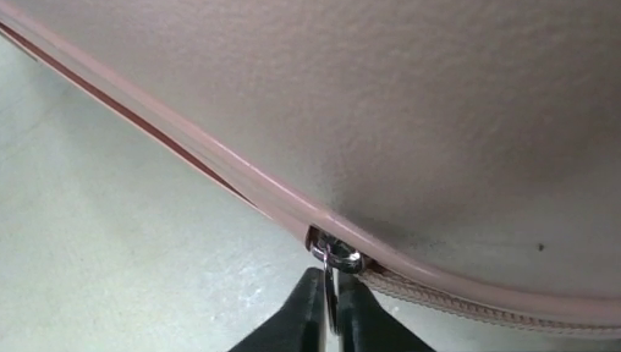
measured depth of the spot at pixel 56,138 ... 15.4in
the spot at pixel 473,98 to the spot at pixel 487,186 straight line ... 0.8in
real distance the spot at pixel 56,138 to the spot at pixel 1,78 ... 4.3in
